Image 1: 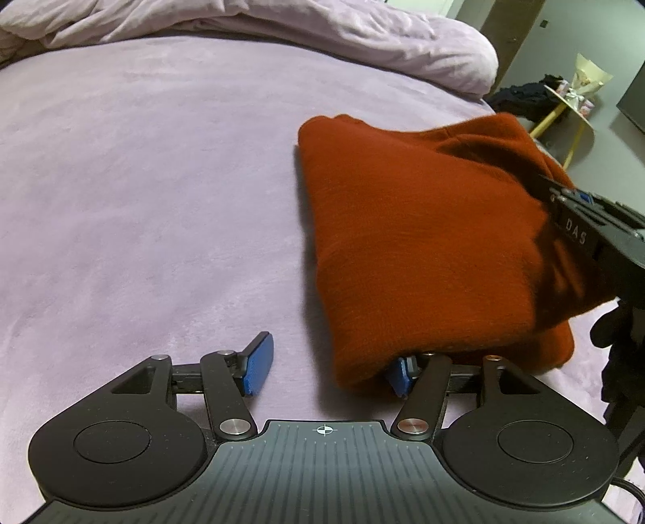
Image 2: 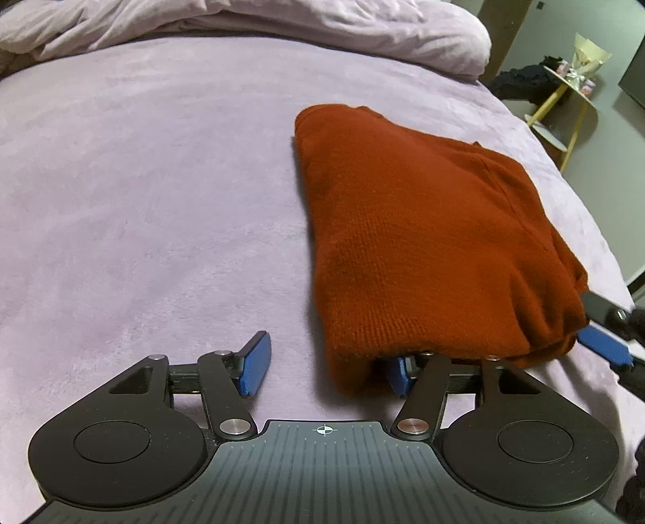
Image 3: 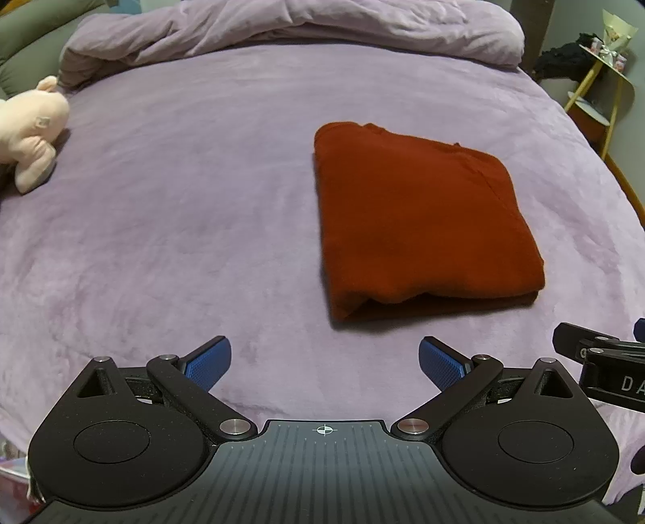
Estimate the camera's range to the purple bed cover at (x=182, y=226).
The camera is 12.6 inches from the purple bed cover at (x=182, y=226).
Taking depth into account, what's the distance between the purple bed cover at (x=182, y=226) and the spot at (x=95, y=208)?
Looks like 6.7 inches.
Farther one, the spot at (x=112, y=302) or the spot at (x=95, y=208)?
The spot at (x=95, y=208), by depth.
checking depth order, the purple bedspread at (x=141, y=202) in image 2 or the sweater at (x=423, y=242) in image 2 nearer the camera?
It looks like the sweater is nearer.
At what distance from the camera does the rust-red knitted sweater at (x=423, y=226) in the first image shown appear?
Somewhere near 5.7 inches.
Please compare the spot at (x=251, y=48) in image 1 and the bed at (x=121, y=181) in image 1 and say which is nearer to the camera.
The bed at (x=121, y=181) in image 1.
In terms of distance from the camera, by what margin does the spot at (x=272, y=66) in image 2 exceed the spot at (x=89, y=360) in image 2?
Estimated 11.2 inches.
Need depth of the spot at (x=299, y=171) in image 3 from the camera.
Roughly 14.4 inches.
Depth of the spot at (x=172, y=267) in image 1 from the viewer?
It's roughly 7.0 inches from the lens.
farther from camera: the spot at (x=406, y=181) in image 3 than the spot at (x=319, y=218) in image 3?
No.
